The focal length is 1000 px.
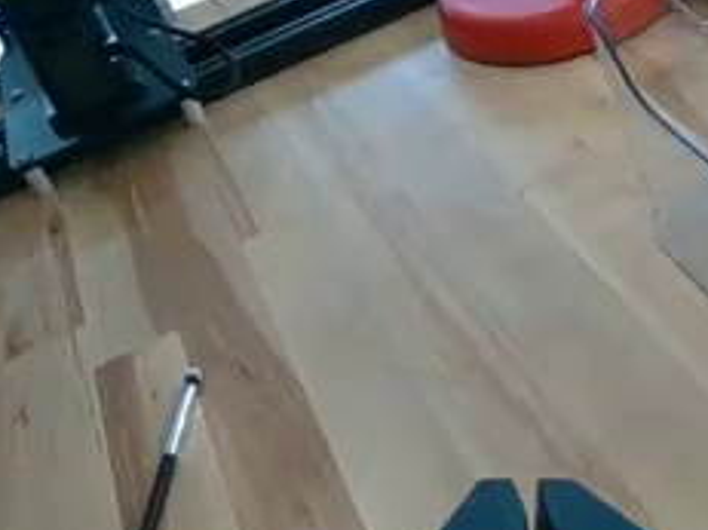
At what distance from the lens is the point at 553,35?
0.566 metres

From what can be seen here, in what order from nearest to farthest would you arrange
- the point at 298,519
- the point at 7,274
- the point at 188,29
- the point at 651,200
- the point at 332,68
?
the point at 298,519, the point at 651,200, the point at 7,274, the point at 332,68, the point at 188,29

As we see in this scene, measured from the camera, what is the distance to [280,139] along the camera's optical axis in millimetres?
607

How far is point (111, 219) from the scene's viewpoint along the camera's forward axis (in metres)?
0.599

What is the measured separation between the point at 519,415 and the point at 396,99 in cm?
27.8

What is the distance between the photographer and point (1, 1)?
0.608m

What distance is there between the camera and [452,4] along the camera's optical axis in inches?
24.18

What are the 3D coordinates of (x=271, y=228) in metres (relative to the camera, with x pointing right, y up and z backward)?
(-0.042, 0.019, -0.534)

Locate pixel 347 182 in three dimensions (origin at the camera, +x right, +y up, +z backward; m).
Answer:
(-0.002, 0.044, -0.546)

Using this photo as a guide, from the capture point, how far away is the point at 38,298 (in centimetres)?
55.5

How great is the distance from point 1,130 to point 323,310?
348mm

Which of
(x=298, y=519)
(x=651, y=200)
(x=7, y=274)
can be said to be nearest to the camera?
(x=298, y=519)

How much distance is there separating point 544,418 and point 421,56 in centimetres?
32.7

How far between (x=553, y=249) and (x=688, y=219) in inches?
2.39

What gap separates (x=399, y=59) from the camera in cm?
64.0

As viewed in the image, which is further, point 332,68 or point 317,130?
point 332,68

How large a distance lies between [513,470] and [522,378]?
0.046 metres

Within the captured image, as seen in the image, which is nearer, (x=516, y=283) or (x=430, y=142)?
(x=516, y=283)

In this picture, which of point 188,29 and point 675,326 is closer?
point 675,326

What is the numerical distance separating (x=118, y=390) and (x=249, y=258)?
0.321 feet

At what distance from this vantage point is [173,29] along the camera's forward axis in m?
0.683

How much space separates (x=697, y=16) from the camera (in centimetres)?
55.8

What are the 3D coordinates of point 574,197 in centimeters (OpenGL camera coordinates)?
(10.6, 3.2, -47.0)
